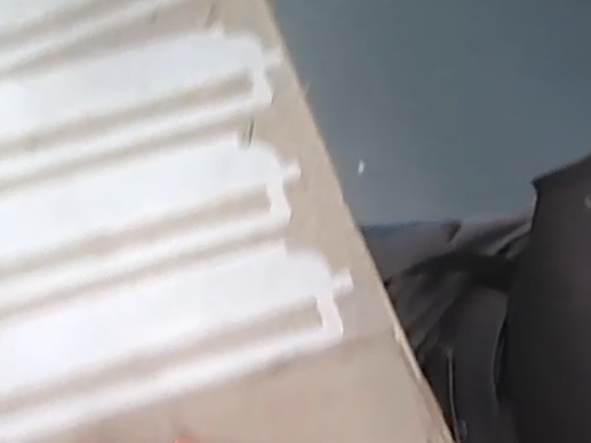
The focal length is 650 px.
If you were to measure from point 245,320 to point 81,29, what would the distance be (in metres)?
0.174

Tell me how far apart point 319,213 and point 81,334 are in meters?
0.128

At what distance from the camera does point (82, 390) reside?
0.290 meters

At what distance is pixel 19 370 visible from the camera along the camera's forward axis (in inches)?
11.31

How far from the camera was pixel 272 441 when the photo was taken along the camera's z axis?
299mm

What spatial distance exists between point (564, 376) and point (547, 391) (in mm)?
18

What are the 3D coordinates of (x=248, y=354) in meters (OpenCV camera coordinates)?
(-0.023, 0.062, 0.306)

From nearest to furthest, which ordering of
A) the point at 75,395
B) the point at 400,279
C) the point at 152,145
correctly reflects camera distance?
the point at 75,395 → the point at 152,145 → the point at 400,279

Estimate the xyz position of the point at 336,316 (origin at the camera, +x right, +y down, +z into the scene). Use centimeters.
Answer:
(1.8, 4.4, 31.3)

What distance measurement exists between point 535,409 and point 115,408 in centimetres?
20.4

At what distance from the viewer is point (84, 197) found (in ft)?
1.017

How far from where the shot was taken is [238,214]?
31.8 cm

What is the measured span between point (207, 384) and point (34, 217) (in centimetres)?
11.6

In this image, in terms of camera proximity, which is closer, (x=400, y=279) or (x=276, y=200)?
(x=276, y=200)

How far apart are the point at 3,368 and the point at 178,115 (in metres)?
0.150

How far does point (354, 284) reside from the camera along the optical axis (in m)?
0.317

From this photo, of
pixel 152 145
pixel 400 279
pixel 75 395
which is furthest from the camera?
pixel 400 279

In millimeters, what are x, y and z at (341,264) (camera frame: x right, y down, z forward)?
(21, 20, 318)

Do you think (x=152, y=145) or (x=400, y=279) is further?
(x=400, y=279)

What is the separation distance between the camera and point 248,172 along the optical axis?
323 mm

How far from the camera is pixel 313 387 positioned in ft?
1.001

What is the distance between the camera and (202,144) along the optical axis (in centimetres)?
32.3
